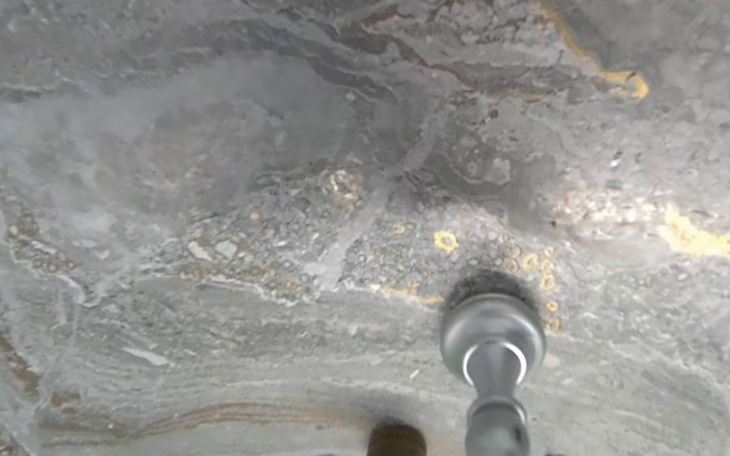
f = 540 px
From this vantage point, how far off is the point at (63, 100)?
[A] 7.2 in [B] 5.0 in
[B]
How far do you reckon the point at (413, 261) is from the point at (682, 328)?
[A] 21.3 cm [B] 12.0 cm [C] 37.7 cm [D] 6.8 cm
[D]
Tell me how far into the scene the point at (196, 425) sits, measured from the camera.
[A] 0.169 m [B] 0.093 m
[A]
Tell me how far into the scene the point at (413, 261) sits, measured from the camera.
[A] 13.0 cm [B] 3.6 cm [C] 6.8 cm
[A]
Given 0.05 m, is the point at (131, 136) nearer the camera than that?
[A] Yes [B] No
[B]
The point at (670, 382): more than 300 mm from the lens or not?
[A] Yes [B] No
[B]
